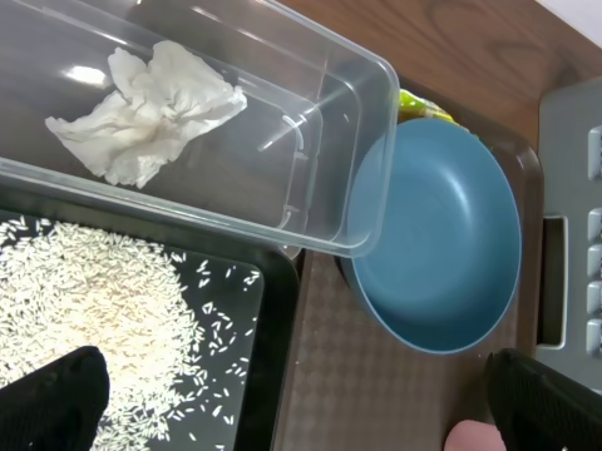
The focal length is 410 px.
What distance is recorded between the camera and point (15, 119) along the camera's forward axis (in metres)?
0.251

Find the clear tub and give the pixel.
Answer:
[319, 188]

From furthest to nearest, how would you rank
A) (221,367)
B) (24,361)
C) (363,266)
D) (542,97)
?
1. (542,97)
2. (363,266)
3. (221,367)
4. (24,361)

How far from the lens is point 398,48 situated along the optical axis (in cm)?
41.7

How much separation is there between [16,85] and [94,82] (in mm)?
45

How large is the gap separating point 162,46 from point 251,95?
0.082 m

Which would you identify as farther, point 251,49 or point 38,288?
point 251,49

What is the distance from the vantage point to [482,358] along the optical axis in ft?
1.402

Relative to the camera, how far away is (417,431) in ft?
1.242

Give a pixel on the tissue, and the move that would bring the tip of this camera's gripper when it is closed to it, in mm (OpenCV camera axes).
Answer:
[144,110], offset (-99, -108, 166)

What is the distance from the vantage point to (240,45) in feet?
0.893

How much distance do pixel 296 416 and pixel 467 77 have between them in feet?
1.311

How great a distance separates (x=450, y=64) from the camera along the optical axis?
1.481 ft

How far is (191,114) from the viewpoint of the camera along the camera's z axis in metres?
0.280

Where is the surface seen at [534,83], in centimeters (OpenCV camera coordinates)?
(30.1, -18.3, 52.3)

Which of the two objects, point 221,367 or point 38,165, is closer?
point 38,165

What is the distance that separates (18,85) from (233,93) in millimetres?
138

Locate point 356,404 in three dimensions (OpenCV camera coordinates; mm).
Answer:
(48, 154, 351)

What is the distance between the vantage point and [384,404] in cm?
36.4

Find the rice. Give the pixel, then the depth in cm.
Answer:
(69,315), 25.5 cm
